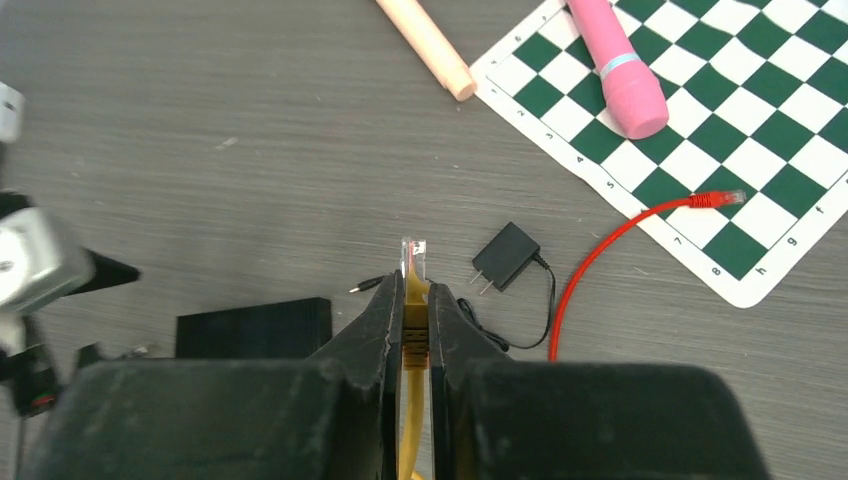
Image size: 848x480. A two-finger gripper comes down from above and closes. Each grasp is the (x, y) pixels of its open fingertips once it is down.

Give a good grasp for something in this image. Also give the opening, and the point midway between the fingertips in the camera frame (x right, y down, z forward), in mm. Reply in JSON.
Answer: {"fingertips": [[462, 258], [559, 271]], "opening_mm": 84, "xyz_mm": [73, 21, 379]}

